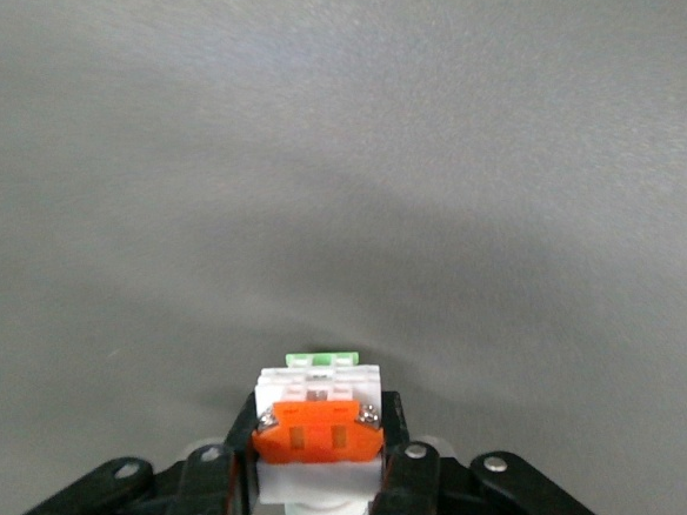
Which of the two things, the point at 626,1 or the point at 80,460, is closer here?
the point at 626,1

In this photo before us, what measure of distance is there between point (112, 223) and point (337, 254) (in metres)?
0.079

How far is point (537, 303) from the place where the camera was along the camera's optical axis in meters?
0.162

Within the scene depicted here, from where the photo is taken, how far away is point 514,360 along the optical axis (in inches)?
6.61

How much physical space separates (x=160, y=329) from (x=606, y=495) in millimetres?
191

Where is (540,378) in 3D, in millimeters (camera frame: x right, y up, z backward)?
(75, -46, -169)

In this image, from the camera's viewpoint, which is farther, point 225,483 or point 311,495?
point 311,495

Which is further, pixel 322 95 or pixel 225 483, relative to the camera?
pixel 322 95

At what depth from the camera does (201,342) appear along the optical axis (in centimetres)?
17.2

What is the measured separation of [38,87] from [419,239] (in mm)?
135

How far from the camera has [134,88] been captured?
14.9 cm

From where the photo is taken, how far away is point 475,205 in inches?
6.03

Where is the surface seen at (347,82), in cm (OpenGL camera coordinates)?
(0.1, 5.5, -14.5)

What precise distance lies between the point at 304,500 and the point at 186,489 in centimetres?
4.2

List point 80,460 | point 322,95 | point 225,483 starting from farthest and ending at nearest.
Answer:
point 80,460 → point 322,95 → point 225,483

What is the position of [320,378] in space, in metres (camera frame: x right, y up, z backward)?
(-0.007, -0.036, -0.138)

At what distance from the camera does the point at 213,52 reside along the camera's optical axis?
144mm

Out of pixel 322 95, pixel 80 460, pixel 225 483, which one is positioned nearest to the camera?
pixel 225 483

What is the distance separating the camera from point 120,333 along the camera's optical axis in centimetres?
17.2

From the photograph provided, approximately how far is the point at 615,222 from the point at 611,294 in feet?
0.086

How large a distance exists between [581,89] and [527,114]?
0.059 feet

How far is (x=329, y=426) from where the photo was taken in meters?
0.123

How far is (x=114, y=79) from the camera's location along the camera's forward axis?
0.148 metres
